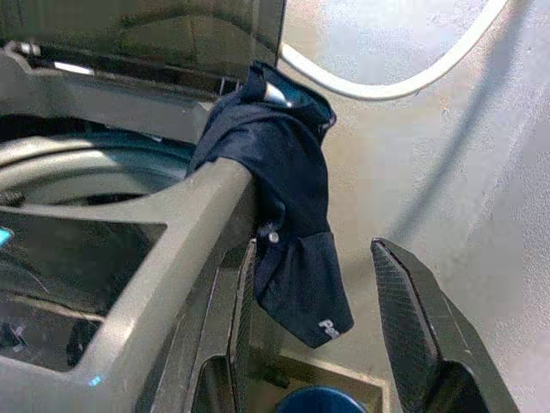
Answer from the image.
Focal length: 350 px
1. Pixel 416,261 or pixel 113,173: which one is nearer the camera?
Should be pixel 416,261.
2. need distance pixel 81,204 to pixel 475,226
Approximately 70.2 cm.
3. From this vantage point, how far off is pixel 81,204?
About 63.8 cm.
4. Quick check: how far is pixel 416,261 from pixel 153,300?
They're about 16.1 cm apart.
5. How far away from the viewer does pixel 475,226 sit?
That's 59.4 cm.
